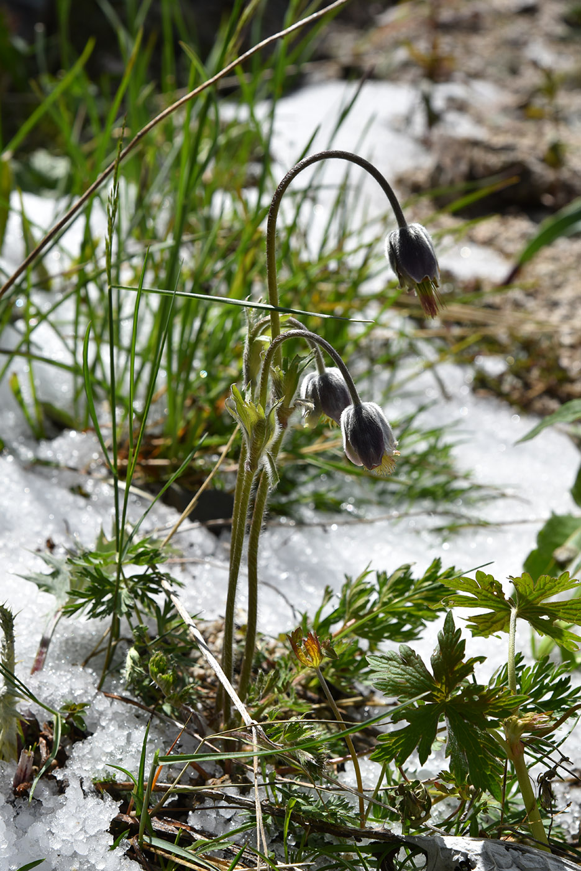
(1) Give the depth of the hairy flower stem at (234,566) relative to the camera.
a: 34 cm
b: 72 cm
c: 16 cm
d: 151 cm
Solution: a
(2) How far away from the viewer does the point at (343,656) sit?
a: 37 cm
b: 76 cm
c: 53 cm
d: 26 cm
Solution: a
(3) Tell me the distance from the viewpoint to the dissected green leaf at (446,707).
a: 32 cm
b: 46 cm
Solution: a
